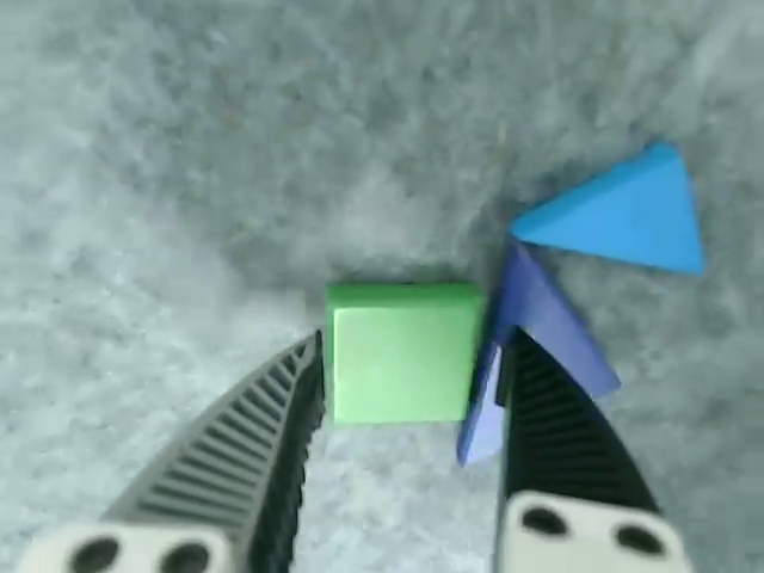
To swap the green square and the light blue triangle, which way should someone at the camera slide the light blue triangle, left or right?
left

Suppose the light blue triangle and the green square trade spots. Would the light blue triangle then be the one farther left in the image?
yes

